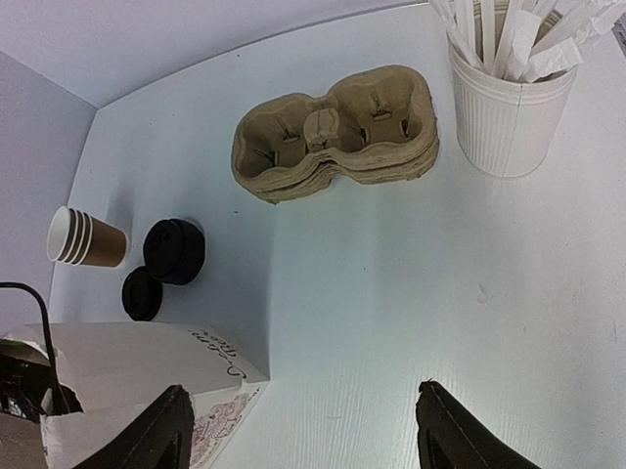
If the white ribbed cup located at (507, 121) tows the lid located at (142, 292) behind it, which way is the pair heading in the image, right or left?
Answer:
Right.
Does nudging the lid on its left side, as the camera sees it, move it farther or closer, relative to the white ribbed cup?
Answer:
Closer.
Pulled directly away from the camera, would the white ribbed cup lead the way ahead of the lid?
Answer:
No.
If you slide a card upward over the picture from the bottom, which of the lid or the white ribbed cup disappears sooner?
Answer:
The lid.
